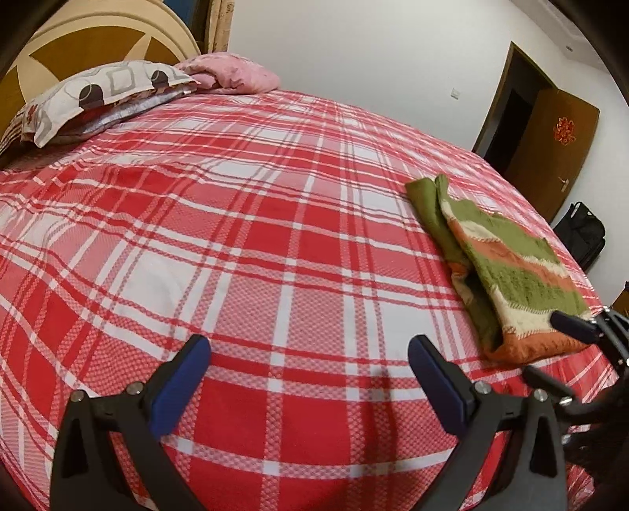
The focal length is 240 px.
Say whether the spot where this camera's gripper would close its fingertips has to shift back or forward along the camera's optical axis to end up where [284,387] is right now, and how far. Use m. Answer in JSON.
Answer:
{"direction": "back", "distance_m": 0.029}

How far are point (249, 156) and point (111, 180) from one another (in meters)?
0.172

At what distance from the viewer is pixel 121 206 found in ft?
0.517

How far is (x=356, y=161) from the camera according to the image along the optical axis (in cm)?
34.2

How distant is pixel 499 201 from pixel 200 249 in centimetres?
66.1

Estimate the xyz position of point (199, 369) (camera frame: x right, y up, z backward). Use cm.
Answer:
(-4.6, -4.4, -8.9)

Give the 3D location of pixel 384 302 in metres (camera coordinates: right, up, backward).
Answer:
(0.051, -0.023, -0.151)

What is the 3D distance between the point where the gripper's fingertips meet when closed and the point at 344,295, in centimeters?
3.5

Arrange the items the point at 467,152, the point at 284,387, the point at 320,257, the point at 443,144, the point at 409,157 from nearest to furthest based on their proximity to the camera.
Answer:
the point at 284,387 → the point at 320,257 → the point at 409,157 → the point at 443,144 → the point at 467,152

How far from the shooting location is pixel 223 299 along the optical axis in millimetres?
128

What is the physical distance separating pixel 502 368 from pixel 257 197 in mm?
254

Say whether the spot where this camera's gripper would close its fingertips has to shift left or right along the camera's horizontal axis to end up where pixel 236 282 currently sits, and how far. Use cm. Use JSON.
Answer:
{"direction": "left", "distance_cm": 4.2}

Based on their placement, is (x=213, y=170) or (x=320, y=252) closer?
(x=320, y=252)

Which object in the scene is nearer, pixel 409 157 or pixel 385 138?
pixel 409 157

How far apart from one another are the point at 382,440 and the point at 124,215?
233 millimetres

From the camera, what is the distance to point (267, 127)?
0.374 metres

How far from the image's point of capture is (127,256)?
129 mm

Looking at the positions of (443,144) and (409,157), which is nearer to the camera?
(409,157)

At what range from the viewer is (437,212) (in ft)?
0.752

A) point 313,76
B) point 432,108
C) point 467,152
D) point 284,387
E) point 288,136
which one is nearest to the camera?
point 284,387

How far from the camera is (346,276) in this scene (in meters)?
0.161

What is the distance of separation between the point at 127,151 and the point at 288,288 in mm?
327

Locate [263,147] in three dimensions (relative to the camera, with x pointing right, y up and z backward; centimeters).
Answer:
(-6.2, 17.2, -30.9)

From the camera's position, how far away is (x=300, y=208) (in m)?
0.209

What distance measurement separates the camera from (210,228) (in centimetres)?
16.5

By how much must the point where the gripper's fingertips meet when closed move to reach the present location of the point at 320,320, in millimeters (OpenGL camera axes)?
(8, 5, -2)

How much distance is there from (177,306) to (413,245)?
0.655 ft
